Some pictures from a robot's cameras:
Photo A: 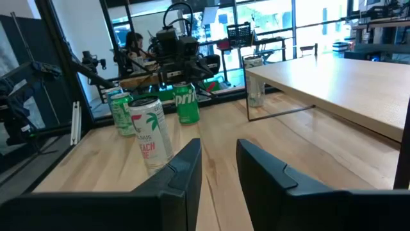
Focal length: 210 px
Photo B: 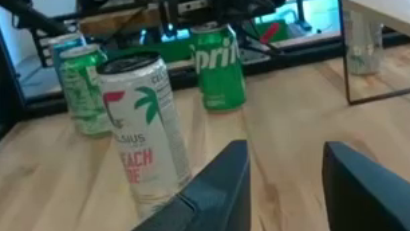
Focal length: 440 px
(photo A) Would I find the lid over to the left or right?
left
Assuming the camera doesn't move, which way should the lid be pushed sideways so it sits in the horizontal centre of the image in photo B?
right
